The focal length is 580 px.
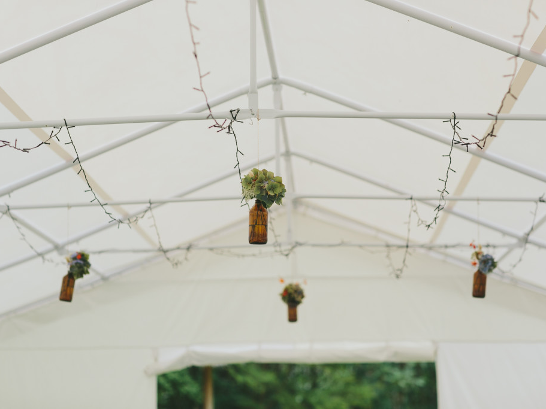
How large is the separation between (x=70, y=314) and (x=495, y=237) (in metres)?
5.97

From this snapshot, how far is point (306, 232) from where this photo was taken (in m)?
8.96

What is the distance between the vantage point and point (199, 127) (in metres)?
5.62

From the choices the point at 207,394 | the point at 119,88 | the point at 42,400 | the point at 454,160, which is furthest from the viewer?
the point at 207,394

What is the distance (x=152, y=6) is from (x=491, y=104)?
102 inches

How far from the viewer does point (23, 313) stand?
27.7 feet

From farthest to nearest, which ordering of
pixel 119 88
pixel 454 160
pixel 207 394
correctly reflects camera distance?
pixel 207 394
pixel 454 160
pixel 119 88

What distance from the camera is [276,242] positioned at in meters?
7.40

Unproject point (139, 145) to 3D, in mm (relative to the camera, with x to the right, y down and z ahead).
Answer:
(-1256, -557, 5463)

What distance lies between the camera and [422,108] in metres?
4.96

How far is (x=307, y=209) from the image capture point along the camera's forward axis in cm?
895

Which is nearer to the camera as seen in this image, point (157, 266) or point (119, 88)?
point (119, 88)

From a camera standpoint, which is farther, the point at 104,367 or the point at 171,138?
the point at 104,367

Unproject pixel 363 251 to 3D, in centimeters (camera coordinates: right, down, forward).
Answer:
(135, 70, 871)

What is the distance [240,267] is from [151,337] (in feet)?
5.35

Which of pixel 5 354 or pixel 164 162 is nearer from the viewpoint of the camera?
pixel 164 162

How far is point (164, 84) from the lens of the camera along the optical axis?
15.7 ft

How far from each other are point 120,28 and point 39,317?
5802mm

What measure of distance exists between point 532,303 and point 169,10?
6.50 m

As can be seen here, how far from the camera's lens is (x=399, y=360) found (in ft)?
26.7

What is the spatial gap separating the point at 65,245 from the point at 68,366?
259cm

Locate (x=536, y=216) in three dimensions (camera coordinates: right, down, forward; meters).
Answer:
(2.69, 0.12, 6.01)

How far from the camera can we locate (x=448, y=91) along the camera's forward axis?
453 centimetres
